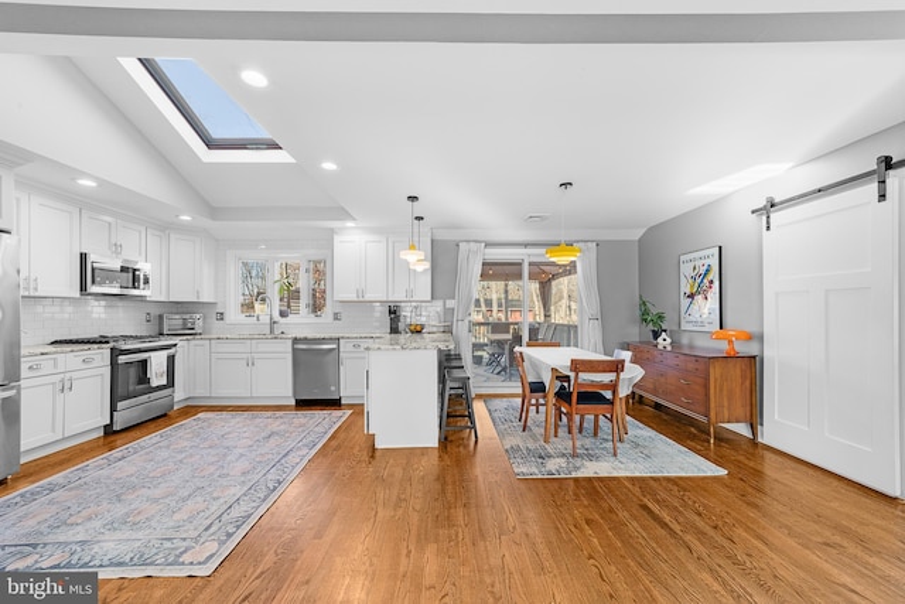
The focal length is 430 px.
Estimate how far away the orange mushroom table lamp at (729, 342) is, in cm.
394.5
